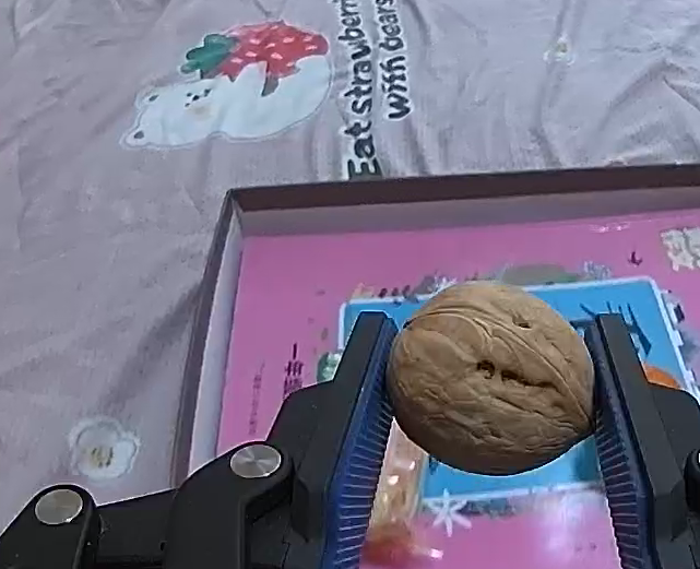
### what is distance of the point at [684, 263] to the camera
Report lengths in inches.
Roughly 13.3 in.

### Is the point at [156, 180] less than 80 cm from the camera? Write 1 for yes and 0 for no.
1

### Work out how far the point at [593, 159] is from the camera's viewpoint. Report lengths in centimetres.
Depth: 40.6 cm.

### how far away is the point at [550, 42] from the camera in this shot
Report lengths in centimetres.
Somewhere near 48.9 cm.

